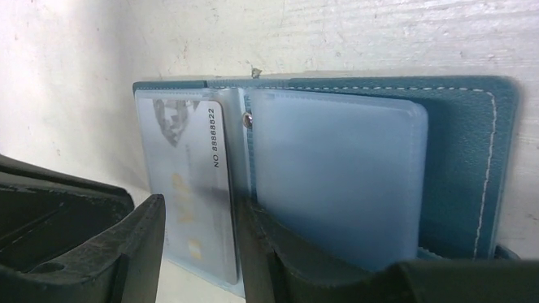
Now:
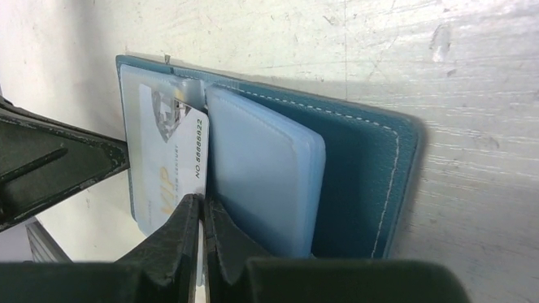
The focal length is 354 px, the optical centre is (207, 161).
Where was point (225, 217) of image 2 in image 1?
on the gripper
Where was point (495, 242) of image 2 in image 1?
out of view
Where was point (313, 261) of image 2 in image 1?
on the gripper
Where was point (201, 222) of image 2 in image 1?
on the gripper
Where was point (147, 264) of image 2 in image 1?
on the gripper
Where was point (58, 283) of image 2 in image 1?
on the gripper
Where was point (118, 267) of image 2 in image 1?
on the gripper
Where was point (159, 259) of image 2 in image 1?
on the gripper
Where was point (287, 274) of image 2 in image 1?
on the gripper
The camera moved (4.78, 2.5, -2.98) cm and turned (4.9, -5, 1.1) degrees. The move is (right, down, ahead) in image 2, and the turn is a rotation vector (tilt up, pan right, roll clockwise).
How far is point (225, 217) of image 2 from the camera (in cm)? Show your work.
Match in image 1: it moves with the camera, so can't triangulate
Depth by eye ≈ 11.5 cm
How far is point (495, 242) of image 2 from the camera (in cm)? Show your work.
Match in image 1: out of view, so can't triangulate
Depth by eye ≈ 7.6 cm
